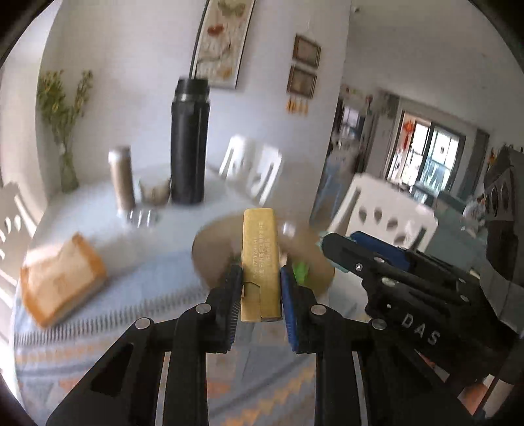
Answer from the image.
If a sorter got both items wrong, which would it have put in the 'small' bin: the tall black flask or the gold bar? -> the tall black flask
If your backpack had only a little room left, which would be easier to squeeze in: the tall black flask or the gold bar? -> the gold bar
